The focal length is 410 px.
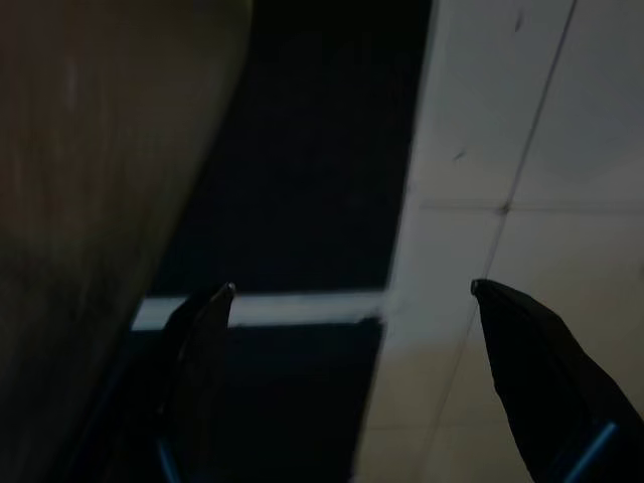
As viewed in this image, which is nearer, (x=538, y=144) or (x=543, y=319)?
(x=543, y=319)

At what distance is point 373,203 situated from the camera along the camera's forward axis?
566mm

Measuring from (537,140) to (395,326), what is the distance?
1.192 ft

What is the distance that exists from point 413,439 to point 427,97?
2.245 feet

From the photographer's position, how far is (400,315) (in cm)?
67.5

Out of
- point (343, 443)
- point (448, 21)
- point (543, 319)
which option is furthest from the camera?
point (343, 443)

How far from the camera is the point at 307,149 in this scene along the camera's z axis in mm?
518

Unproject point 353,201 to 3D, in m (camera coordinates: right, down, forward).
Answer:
(0.051, -0.052, 0.561)

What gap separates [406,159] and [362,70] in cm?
12.9

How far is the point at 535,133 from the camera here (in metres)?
0.540

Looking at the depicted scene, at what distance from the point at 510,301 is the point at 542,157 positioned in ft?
1.799

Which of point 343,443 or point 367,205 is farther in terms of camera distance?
point 343,443

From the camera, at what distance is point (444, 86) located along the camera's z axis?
507 mm

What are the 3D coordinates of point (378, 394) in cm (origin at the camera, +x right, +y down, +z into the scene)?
(12.1, 30.1, 77.8)

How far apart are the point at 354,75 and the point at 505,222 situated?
315 mm

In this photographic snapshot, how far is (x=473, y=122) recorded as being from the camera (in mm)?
532

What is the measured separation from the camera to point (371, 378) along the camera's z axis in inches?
29.27

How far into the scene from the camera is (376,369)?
744 mm

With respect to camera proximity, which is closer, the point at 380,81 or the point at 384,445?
the point at 380,81

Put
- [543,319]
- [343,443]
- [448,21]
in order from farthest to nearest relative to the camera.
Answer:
[343,443] → [448,21] → [543,319]

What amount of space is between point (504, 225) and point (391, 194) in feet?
0.618

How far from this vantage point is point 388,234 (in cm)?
59.5

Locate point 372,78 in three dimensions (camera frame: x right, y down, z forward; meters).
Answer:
(0.069, -0.196, 0.490)
